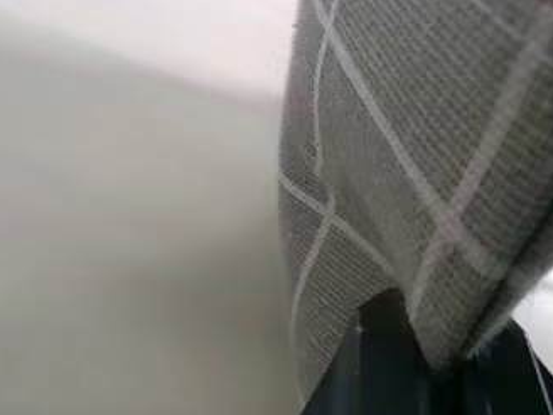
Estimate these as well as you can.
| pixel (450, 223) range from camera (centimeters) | 6.5 |
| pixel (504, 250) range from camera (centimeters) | 6.0 |
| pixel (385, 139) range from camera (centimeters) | 8.1 |
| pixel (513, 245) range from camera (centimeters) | 6.0 |
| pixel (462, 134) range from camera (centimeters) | 6.4 |
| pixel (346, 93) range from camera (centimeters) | 9.5 |
